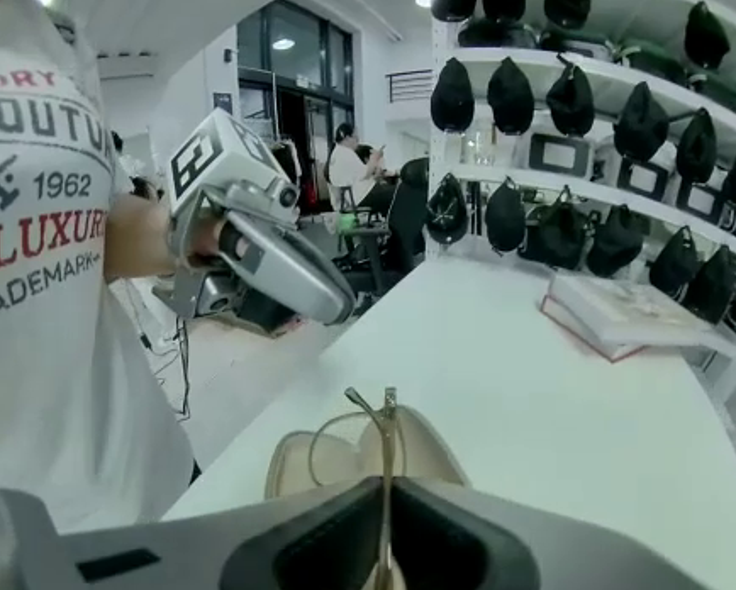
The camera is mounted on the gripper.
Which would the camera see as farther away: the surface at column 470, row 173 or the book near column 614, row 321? the surface at column 470, row 173
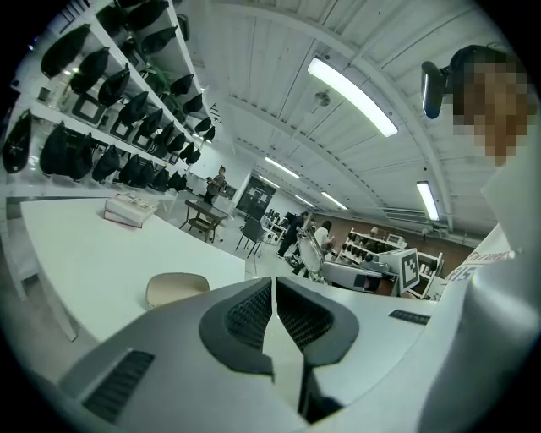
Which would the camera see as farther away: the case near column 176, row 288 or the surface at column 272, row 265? the surface at column 272, row 265
